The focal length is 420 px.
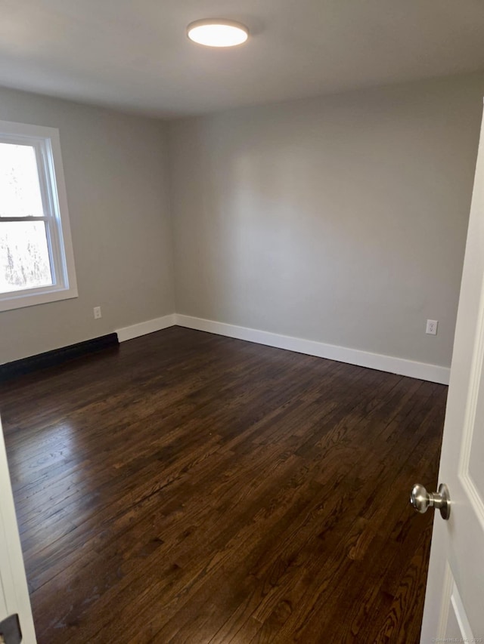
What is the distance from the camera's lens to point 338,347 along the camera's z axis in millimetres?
3855

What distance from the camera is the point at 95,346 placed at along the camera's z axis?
4207mm

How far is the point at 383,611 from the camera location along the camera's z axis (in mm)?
1486

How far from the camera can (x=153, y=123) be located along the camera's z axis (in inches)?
173

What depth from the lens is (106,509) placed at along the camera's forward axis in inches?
79.0

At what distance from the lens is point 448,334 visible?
3.27m

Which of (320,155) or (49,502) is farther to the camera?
(320,155)

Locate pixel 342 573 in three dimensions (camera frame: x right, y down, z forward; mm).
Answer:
(394, 990, 1639)

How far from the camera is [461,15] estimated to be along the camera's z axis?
1938mm

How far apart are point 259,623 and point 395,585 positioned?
0.54 metres

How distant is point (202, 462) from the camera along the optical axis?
7.74ft

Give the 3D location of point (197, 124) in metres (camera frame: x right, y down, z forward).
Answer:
(-0.46, -2.04, 4.29)

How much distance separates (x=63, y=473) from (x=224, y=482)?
0.89 metres

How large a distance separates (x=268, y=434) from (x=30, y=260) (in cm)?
262

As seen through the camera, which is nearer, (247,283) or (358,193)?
(358,193)

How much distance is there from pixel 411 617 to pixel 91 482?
159cm

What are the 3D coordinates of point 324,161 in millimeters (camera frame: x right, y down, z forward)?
(706, -1367, 3555)

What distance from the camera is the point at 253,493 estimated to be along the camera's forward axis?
210 cm

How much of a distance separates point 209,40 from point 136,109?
199 cm

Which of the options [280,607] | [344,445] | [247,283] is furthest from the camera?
[247,283]

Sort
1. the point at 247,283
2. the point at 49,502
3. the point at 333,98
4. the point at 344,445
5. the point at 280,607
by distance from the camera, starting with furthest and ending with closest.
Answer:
the point at 247,283 > the point at 333,98 > the point at 344,445 > the point at 49,502 > the point at 280,607

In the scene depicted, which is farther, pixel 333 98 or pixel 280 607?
pixel 333 98

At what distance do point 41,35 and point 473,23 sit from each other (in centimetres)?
216
